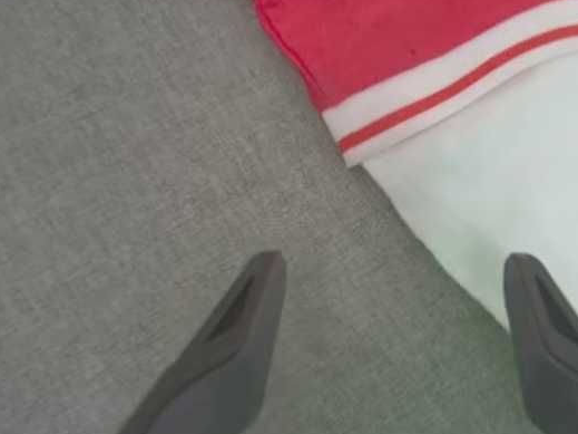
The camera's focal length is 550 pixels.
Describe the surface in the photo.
It is a grey surface with a woven, fabric-like texture.

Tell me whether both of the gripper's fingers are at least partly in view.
Yes, both fingers are partly in view.

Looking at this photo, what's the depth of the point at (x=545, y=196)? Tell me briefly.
I'd estimate 133 millimeters.

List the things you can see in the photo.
Striped cloth, grey fabric surface, two gripper fingers

